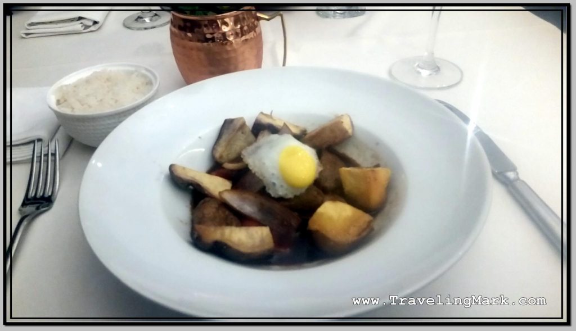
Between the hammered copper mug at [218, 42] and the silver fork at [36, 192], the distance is 7.8 in.
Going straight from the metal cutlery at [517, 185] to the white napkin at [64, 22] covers 22.6 in.
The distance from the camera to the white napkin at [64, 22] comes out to 26.2 in.
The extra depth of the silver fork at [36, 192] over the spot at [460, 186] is 2.2 in.
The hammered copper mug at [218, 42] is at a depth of 18.5 in.
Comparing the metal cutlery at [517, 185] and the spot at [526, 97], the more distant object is the spot at [526, 97].
